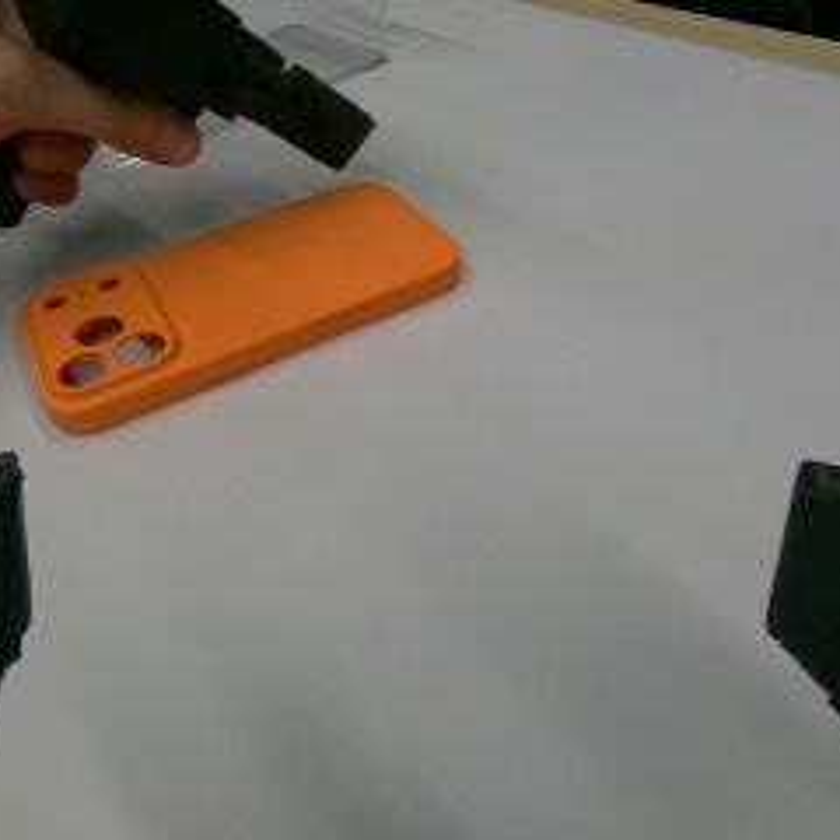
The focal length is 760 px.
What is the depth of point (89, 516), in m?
0.22
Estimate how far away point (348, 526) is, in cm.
20.6
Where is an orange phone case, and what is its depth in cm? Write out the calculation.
Pixel: (148, 327)
Endpoints: (34, 373), (424, 217)
Apparent size = √((424 - 34)² + (373 - 217)²) = 420 px
True size ≈ 15.1 cm
Distance = focal length · true size / apparent size = 760 · 15.1 / 420 = 27.3 cm
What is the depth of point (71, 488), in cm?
22.8
